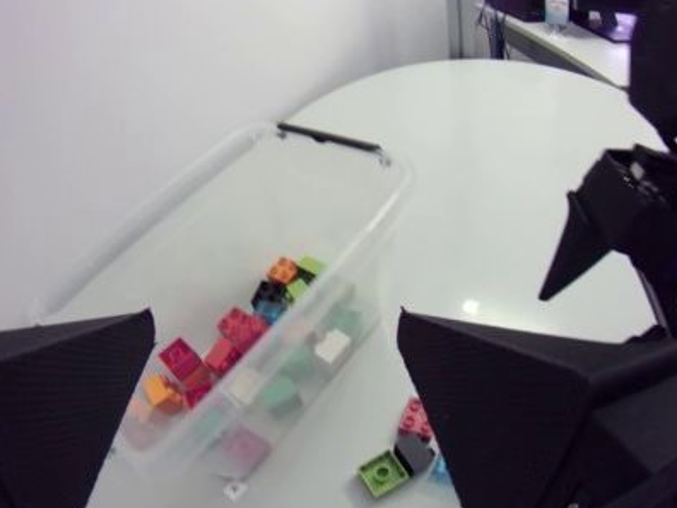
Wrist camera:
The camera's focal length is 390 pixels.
how far away is the point at (195, 399) from the camera in this shot
Use inches. Just the number.
13.2
how far away is the point at (399, 365) from the camera in this shot
Use inches. Just the number.
14.5
how far away is the point at (385, 248) from the camera in this shot
Use inches. Just the number.
12.7
